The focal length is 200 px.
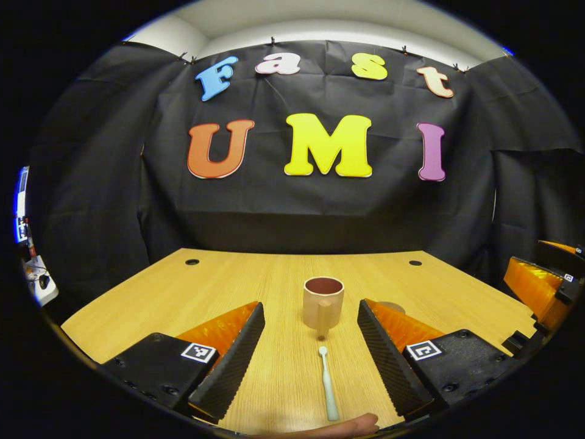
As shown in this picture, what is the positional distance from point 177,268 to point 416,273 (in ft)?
2.436

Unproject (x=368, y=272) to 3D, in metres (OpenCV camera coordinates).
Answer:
(0.221, 0.177, 0.523)

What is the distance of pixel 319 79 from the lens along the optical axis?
64.3 centimetres

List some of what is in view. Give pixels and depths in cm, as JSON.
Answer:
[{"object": "cup", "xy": [323, 303], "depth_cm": 25.3}, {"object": "wooden desktop", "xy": [230, 286], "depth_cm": 44.8}]

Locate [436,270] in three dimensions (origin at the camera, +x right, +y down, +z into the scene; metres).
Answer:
(0.461, 0.187, 0.483)

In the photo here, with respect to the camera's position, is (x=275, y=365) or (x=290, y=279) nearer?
(x=275, y=365)

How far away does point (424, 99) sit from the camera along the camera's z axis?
59.9 cm

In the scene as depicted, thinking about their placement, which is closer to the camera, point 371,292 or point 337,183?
point 371,292

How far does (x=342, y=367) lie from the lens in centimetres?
19.7

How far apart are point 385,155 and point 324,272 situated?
54.7 cm

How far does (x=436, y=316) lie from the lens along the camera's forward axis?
273mm

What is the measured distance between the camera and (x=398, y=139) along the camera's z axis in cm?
64.7

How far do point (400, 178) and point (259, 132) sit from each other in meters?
0.583

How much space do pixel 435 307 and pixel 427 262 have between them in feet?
1.003

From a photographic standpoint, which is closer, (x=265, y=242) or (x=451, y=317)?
(x=451, y=317)

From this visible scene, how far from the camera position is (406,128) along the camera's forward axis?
0.634 metres

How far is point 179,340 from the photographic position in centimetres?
7.0

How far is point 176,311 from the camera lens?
1.017 feet
